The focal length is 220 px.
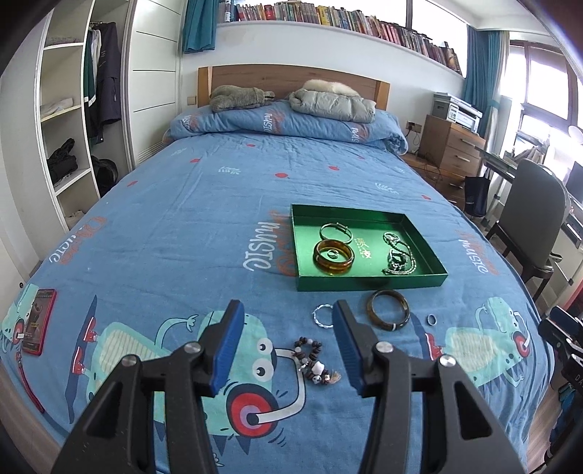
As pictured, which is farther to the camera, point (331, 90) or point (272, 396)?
point (331, 90)

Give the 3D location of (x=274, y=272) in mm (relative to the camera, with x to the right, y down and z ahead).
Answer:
(-23, 46, 373)

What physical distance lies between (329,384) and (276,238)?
289mm

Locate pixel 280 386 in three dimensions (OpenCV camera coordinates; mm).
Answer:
(-11, 173, 236)

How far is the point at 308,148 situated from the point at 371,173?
1.151 feet

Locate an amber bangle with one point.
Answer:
[333,257]

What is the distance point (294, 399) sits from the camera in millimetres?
224

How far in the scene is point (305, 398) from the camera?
0.739ft

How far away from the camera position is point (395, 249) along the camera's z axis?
45.1 cm

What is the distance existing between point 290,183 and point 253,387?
56.9 centimetres

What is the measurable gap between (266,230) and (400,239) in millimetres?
309

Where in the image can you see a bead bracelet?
[312, 360]

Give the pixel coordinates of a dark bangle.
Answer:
(388, 310)

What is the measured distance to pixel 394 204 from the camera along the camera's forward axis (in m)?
0.652

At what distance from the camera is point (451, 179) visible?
1500 mm

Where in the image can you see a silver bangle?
(335, 230)

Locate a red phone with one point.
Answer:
[38,321]

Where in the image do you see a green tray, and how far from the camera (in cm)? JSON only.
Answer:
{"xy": [368, 283], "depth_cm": 34.4}

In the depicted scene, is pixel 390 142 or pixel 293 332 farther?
pixel 390 142

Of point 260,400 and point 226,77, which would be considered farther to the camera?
point 226,77

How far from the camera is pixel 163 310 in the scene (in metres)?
0.295

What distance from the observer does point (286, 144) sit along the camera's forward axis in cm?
107.8

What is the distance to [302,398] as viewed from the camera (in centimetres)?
22.5
